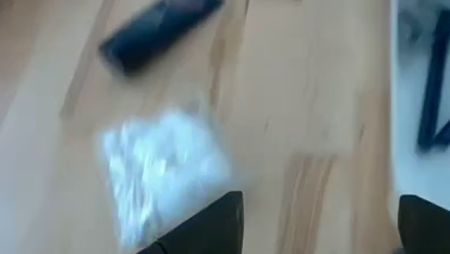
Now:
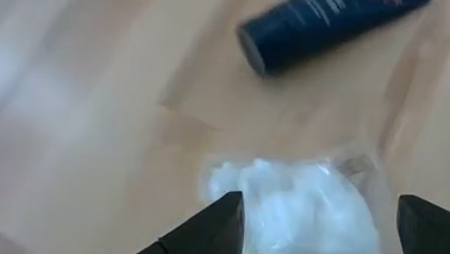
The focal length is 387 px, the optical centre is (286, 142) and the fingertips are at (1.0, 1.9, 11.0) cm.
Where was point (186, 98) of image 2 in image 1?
[77, 105]
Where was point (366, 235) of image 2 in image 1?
[201, 139]
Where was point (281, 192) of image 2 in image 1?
[149, 134]
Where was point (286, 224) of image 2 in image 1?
[154, 148]
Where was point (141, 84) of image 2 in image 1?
[42, 106]
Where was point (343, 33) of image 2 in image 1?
[171, 36]
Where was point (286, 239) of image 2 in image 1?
[154, 156]
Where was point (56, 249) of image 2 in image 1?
[2, 238]
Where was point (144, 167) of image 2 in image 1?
[58, 158]
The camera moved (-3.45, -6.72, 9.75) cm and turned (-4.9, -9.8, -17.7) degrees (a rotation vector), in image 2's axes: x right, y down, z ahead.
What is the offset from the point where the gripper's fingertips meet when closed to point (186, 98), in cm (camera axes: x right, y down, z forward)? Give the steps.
Match in image 1: (77, 105)
Lens distortion: small
With the camera's turn undone = (77, 105) rotated by (4.9, 9.8, 17.7) degrees = (177, 26)
Disparity in y = 26 - 98 = -72 px
Pixels from centre = 26 - 142 = -116 px
Depth = (focal length · move down - pixels from centre · move ahead) / disparity = (387 · (-6.72) - (-116) · 9.75) / (-72) = (-2600.64 - (-1131)) / (-72) = -1469.64 / (-72) = 20.4 cm
Right of the camera = (x - centre x) · depth / focal length = (186 - 286) · 20.4 / 387 = -5.3 cm
Down from the camera = (y - centre y) · depth / focal length = (98 - 142) · 20.4 / 387 = -2.3 cm
From the fingertips = (right, down, depth) - fingertips = (-5.3, -2.3, 20.4) - (1.0, 1.9, 11.0) = (-6.3, -4.2, 9.4) cm
Between the fingers? no
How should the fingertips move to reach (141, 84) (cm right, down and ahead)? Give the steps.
Match in image 1: (42, 106)
Lens distortion: small
With the camera's turn undone = (42, 106) rotated by (4.9, 9.8, 17.7) degrees = (147, 19)
Disparity in y = 19 - 84 = -65 px
Pixels from centre = 19 - 142 = -123 px
Depth = (focal length · move down - pixels from centre · move ahead) / disparity = (387 · (-6.72) - (-123) · 9.75) / (-65) = (-2600.64 - (-1199.25)) / (-65) = -1401.39 / (-65) = 21.6 cm
Right of the camera = (x - centre x) · depth / focal length = (141 - 286) · 21.6 / 387 = -8.1 cm
Down from the camera = (y - centre y) · depth / focal length = (84 - 142) · 21.6 / 387 = -3.2 cm
From the fingertips = (right, down, depth) - fingertips = (-8.1, -3.2, 21.6) - (1.0, 1.9, 11.0) = (-9.1, -5.1, 10.6) cm
Between the fingers? no
